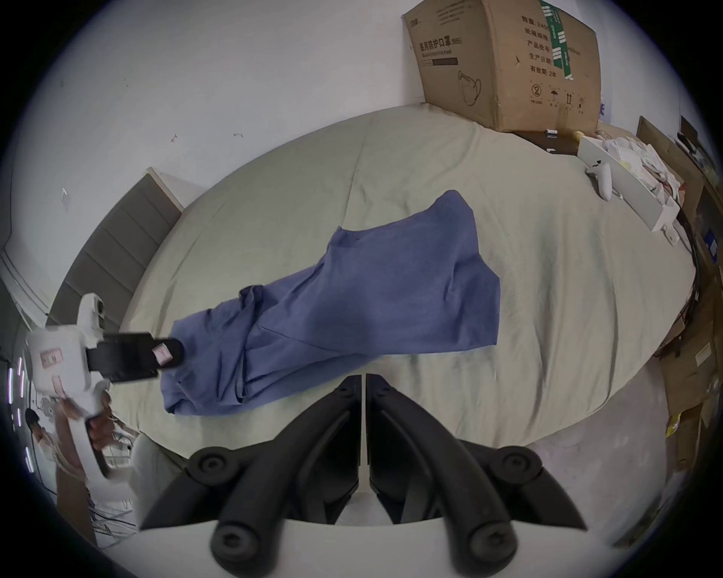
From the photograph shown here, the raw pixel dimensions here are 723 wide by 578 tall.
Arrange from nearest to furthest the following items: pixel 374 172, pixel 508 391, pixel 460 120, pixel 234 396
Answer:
pixel 508 391 < pixel 234 396 < pixel 374 172 < pixel 460 120

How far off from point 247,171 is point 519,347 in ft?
3.370

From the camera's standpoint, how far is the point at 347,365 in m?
0.187

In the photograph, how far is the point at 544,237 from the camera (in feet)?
0.652

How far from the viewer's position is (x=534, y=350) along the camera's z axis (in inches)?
5.71

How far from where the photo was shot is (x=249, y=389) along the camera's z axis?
7.47 inches

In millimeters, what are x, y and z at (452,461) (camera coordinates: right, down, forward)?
(25, 47, 42)

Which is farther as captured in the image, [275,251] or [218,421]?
[275,251]

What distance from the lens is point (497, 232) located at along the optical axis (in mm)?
224

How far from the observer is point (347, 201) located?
0.339 m

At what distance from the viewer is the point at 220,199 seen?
2.125 ft

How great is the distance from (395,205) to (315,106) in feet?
2.886

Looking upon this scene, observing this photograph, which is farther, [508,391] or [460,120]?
[460,120]

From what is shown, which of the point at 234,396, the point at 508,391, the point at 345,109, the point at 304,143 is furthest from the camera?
the point at 345,109

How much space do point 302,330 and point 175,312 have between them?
1.190 feet

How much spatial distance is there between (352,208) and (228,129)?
1.001 m

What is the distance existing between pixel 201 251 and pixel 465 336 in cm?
58.1

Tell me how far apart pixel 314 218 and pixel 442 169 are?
0.244m

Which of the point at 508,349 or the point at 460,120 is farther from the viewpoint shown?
the point at 460,120

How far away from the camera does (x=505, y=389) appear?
13.9cm

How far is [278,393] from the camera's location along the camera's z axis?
189 mm

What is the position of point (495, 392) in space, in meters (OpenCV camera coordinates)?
(0.111, 0.085, 0.141)

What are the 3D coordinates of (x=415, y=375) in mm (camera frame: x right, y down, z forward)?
(46, 74, 169)
